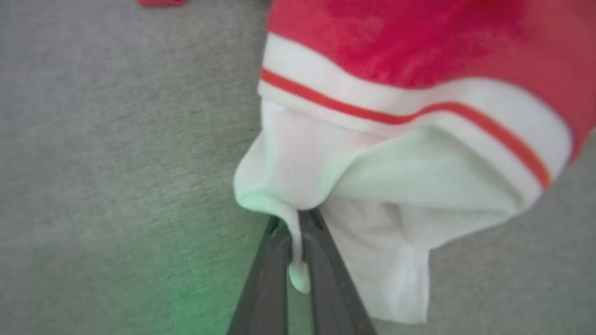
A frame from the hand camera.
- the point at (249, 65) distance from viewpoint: 9.6 cm
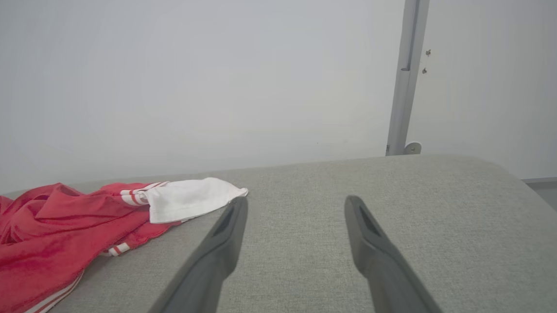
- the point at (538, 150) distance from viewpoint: 61.8 cm
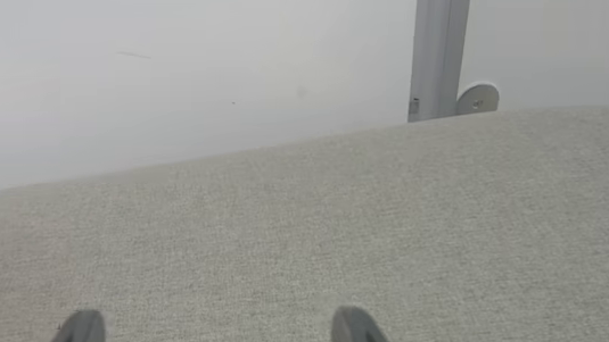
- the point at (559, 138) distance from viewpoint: 38.7 cm
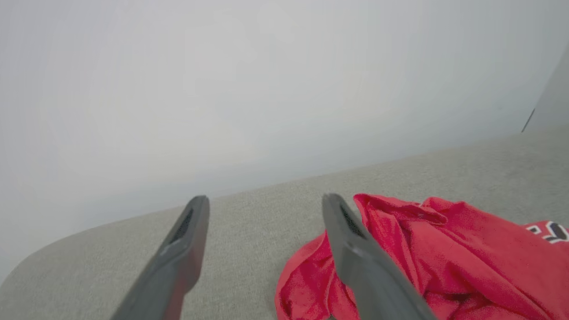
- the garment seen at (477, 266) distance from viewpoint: 21.2 cm
